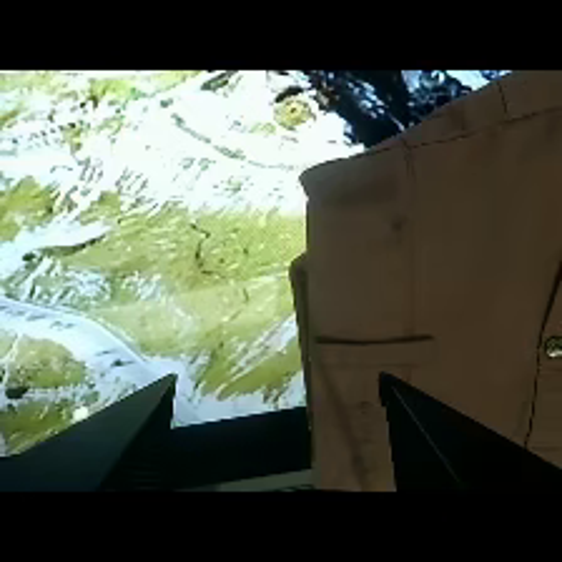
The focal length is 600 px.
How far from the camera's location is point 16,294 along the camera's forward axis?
217 millimetres

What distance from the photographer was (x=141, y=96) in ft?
0.641

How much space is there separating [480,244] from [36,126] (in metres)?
0.153

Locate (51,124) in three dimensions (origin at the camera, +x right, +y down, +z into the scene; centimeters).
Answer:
(-7.0, -5.5, 19.9)

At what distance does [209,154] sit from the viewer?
201mm

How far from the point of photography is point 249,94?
0.195 metres

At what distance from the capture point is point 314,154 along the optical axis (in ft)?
0.660

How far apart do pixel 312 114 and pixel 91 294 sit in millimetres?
100

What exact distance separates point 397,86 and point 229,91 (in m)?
0.055

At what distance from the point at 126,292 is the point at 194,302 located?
0.025 m

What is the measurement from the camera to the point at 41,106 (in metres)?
0.197

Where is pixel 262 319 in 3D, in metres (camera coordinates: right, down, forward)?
(0.000, 0.011, 0.221)

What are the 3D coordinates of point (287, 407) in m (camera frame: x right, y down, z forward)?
(0.010, 0.045, 0.232)

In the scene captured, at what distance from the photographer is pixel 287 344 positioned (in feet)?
0.733

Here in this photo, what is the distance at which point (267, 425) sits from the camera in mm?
230

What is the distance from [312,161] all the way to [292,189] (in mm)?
11

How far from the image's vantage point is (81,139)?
0.200 meters

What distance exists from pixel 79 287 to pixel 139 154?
5.3 centimetres
